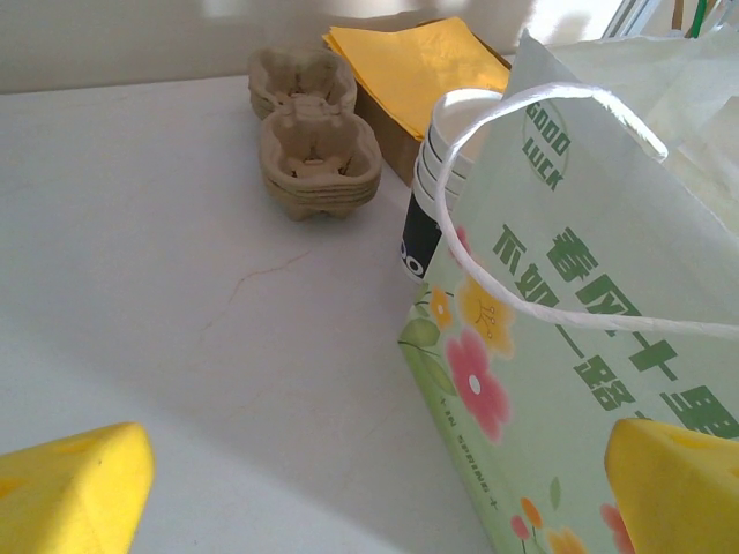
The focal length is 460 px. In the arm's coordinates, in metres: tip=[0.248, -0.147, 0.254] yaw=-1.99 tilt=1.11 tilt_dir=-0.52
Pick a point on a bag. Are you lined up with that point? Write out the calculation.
Bag: pixel (532, 345)
Spot straight below the gripper: below the image
Error right in the image ≈ 0.089 m
Error up in the image ≈ 0.073 m
Image right, in the arm's axes = (cos(yaw), sin(yaw)) = (cos(-1.99), sin(-1.99)) = (-0.407, -0.913)
Image up, in the arm's axes = (-sin(yaw), cos(yaw)) = (0.913, -0.407)
Move = error right * image right + error up * image up = 0.089 * (-0.407, -0.913) + 0.073 * (0.913, -0.407) = (0.030, -0.111) m
New position = tip + move = (0.248, -0.147) + (0.030, -0.111) = (0.278, -0.258) m
Distance to move = sqrt(0.030^2 + (-0.111)^2) = 0.115 m
Lined up (within 0.02 m)? 0.115 >= 0.02, so no
